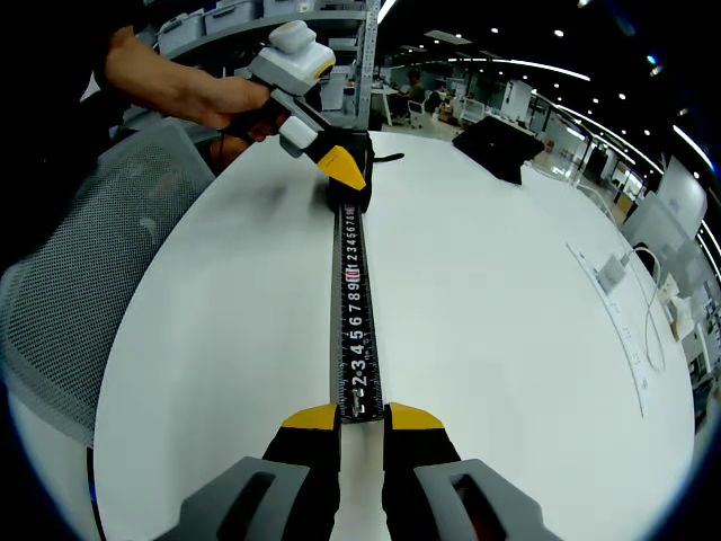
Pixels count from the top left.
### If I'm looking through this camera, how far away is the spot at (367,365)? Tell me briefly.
From the viewpoint of this photo, the spot at (367,365) is 12.7 cm away.

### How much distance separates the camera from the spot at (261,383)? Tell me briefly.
In this image, the depth of the spot at (261,383) is roughly 13.3 cm.

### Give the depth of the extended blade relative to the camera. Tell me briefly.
The z-distance from the camera to the extended blade is 15.2 cm.

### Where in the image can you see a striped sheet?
I don't see a striped sheet.

